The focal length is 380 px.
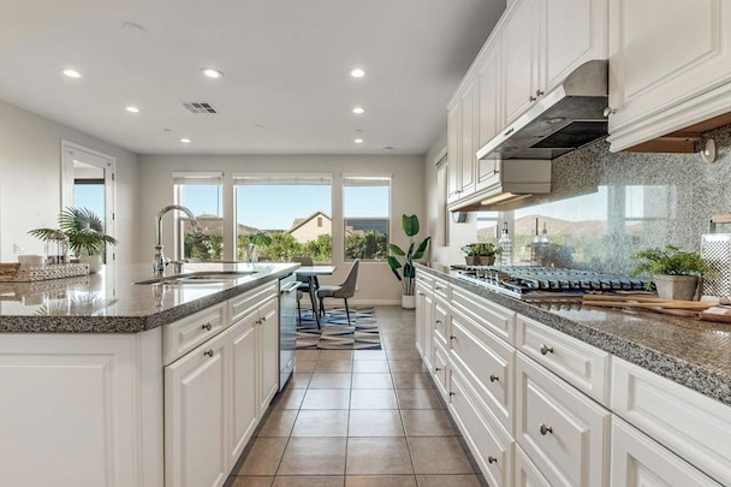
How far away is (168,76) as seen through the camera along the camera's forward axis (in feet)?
12.1

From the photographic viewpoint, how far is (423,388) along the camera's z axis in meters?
2.98

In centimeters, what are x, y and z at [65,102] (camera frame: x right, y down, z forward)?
(-347, -163, 438)

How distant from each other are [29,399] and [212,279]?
4.66 feet

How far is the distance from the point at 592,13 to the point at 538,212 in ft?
4.81

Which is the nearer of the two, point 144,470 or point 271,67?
point 144,470

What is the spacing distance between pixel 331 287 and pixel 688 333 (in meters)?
4.94

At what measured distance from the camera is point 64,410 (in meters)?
1.04

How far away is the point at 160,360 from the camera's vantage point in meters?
1.13

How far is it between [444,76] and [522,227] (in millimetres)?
1757

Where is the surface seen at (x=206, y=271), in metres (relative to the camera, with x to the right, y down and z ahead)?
(-1.14, 0.20, 2.71)

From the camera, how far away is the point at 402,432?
7.59ft

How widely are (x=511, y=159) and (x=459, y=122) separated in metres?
0.91

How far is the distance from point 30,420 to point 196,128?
16.5ft

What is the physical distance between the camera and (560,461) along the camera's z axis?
108 centimetres

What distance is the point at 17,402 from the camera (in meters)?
1.04

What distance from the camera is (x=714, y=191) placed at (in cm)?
127

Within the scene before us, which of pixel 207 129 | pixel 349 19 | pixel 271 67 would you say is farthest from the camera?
pixel 207 129

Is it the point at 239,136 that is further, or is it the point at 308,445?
the point at 239,136

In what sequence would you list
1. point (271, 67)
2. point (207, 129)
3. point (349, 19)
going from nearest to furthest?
point (349, 19) < point (271, 67) < point (207, 129)

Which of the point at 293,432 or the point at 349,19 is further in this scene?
the point at 349,19

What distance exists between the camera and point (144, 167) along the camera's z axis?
23.1ft

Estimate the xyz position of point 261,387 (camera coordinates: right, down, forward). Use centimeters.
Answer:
(-61, 85, 222)
